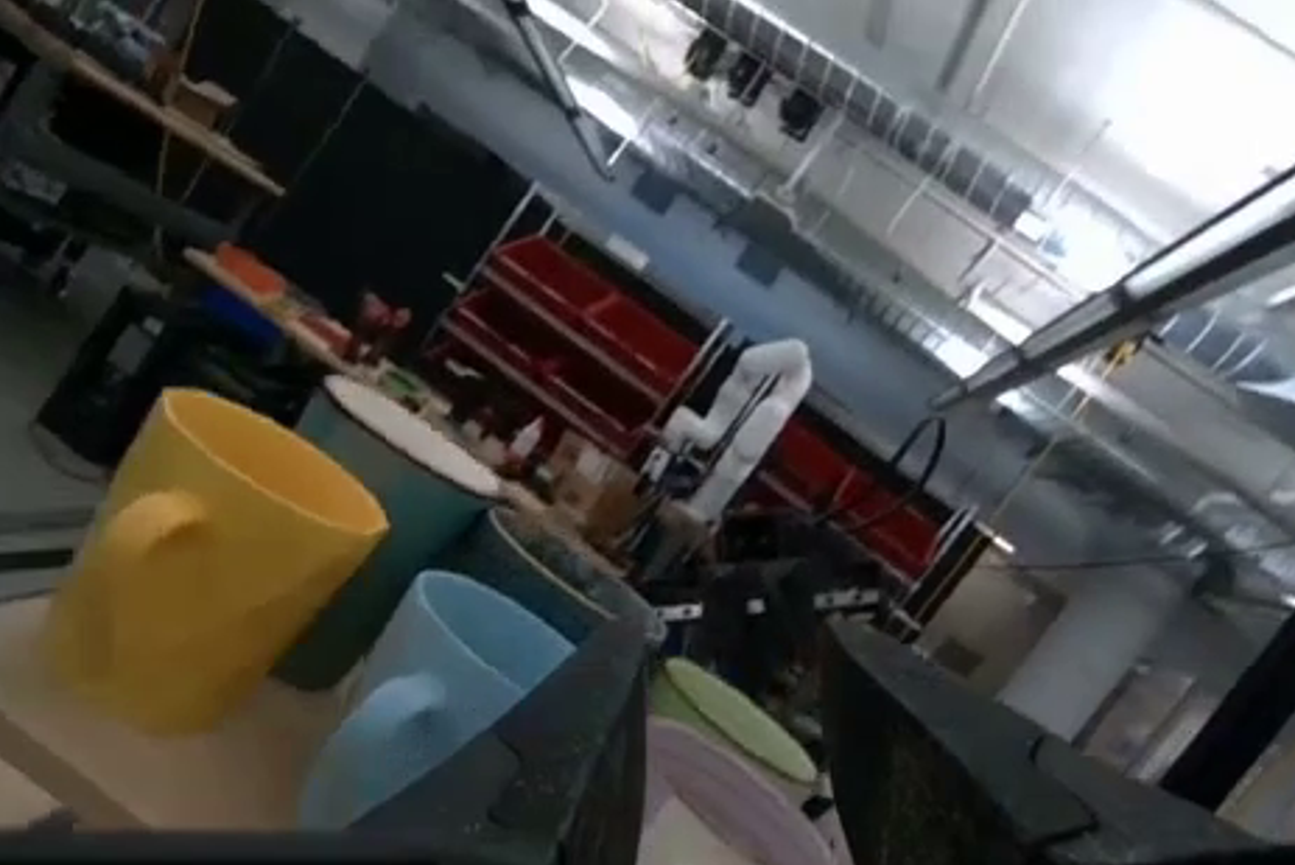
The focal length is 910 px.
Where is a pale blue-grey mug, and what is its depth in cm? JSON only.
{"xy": [465, 650], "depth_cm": 28.4}
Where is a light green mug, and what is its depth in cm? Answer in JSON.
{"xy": [695, 698], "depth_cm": 41.2}
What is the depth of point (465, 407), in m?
3.493
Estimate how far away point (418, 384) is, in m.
3.409
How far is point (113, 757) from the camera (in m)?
0.292
